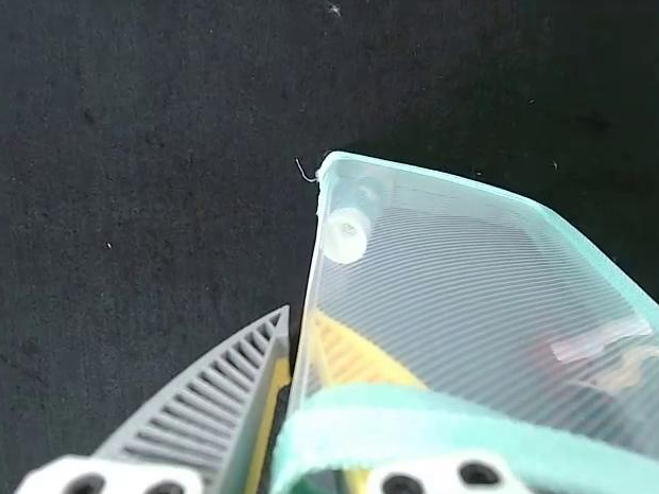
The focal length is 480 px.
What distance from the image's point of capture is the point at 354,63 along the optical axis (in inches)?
9.43

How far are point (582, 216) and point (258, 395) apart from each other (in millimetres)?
218

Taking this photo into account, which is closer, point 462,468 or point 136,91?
point 462,468

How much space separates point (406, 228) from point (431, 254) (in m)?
0.017

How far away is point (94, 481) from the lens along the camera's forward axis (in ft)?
0.246

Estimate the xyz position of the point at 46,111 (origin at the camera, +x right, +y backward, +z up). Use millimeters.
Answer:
(-144, -243, 69)

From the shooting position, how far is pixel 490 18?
240 mm

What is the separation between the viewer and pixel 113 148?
0.246m

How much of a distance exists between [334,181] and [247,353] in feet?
0.466

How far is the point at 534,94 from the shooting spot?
245mm

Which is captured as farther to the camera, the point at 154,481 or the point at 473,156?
the point at 473,156

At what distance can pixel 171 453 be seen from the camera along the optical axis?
90mm

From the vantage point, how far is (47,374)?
26.4 centimetres

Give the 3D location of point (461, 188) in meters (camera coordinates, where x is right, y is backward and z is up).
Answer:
(0.066, -0.244, 0.030)

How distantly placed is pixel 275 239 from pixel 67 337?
126 mm

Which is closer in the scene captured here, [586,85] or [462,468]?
[462,468]

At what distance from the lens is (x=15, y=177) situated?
0.249 m

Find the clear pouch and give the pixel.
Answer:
(471, 304)
